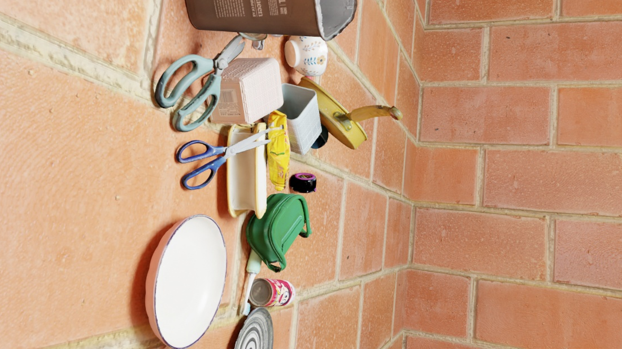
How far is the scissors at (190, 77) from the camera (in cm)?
74.0
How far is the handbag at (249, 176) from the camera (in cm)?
93.9
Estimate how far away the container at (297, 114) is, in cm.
104.1
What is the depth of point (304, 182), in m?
1.152
